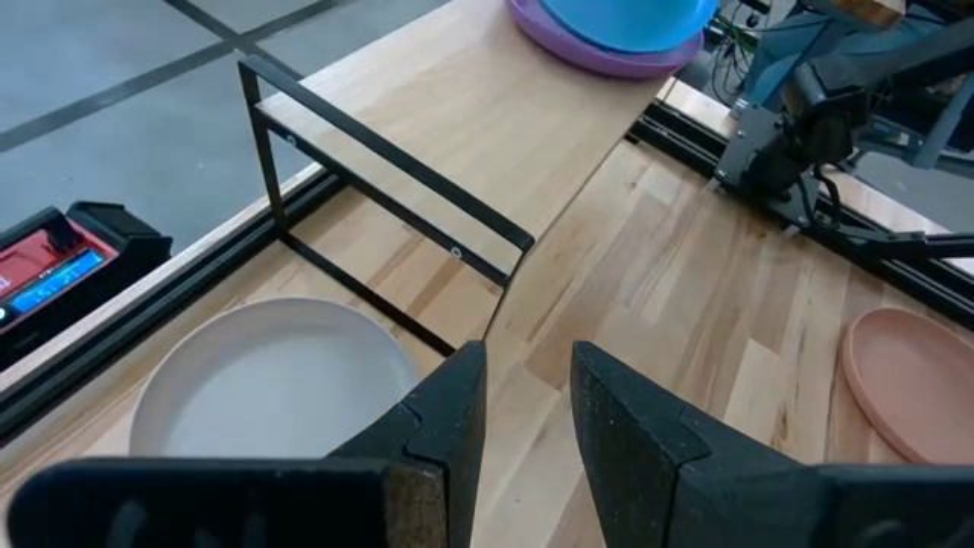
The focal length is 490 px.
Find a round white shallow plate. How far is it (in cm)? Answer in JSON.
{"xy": [289, 372], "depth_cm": 36.7}
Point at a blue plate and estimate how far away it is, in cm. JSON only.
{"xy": [627, 25], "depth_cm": 41.5}
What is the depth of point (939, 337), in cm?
53.5
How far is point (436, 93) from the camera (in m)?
0.36
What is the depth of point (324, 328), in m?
0.39
